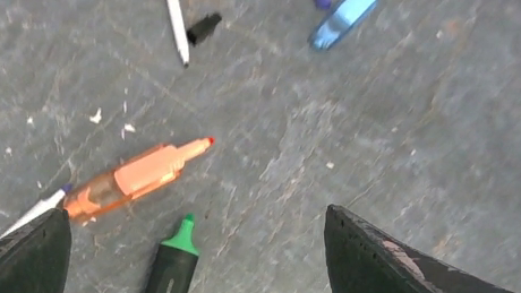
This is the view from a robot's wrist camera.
**Still short of the orange marker near 153,167 after the jaws advance 0.2 m straight ahead? Answer yes or no.**
No

**How far must the fingertips go to be at the thin white-barrelled pen near 176,19 in meters?**
0.277 m

**Q: how far are the fingertips from the blue marker near 356,6 in meters?**
0.352 m

**For the black-and-green marker near 176,258, what's the left/right correction for the gripper in meters?**
Left by 0.015 m

**Please say whether the orange marker near 153,167 lies to the right of the robot's hand. Answer yes or no.**
No

